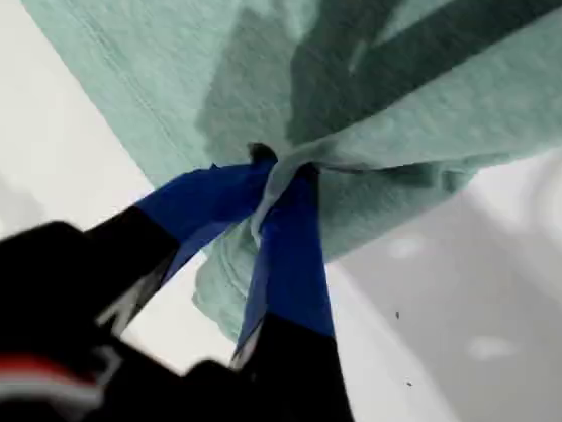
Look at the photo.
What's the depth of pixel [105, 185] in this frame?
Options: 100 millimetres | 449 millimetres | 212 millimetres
212 millimetres

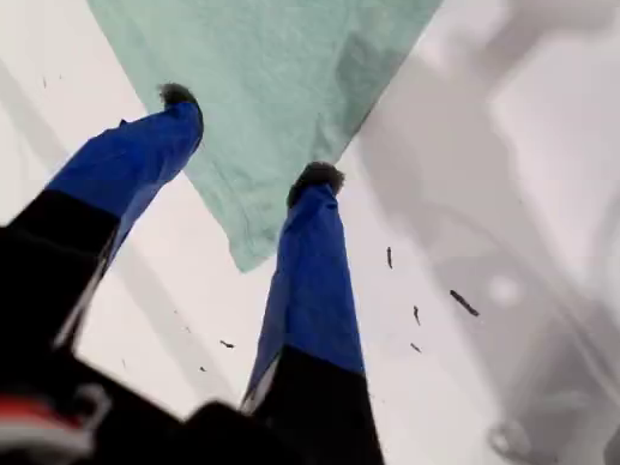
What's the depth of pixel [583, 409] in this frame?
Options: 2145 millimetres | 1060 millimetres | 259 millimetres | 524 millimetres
259 millimetres

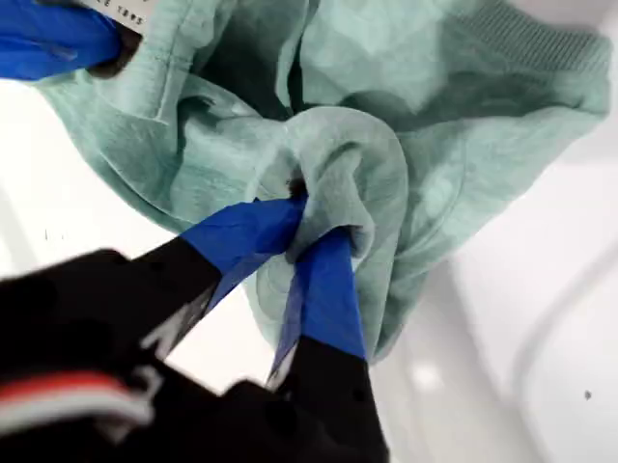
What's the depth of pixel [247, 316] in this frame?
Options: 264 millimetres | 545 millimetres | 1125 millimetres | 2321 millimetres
264 millimetres

